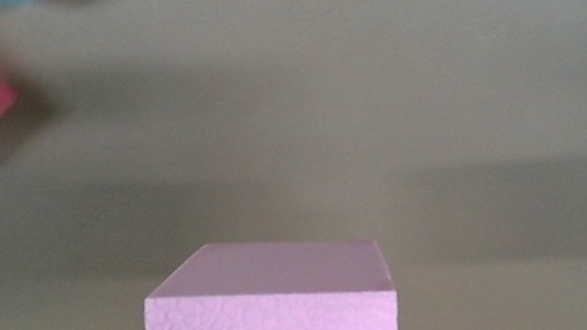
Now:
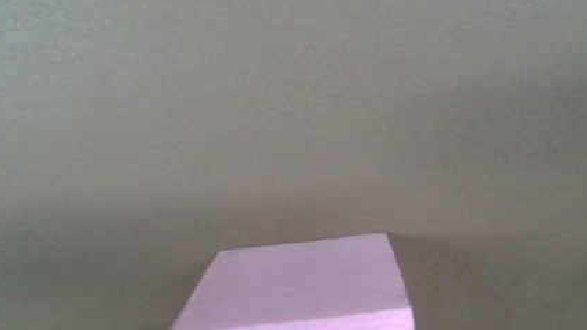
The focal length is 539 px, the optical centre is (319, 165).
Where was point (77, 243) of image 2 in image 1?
out of view
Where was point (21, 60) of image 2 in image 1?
out of view
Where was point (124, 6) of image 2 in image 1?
out of view
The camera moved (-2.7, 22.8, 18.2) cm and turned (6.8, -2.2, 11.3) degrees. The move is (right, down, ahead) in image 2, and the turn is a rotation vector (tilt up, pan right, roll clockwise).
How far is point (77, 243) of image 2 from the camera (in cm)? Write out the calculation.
In image 1: out of view, so can't triangulate
Depth by eye ≈ 18.0 cm
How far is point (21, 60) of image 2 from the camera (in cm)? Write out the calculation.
In image 1: out of view, so can't triangulate
Depth by eye ≈ 17.0 cm
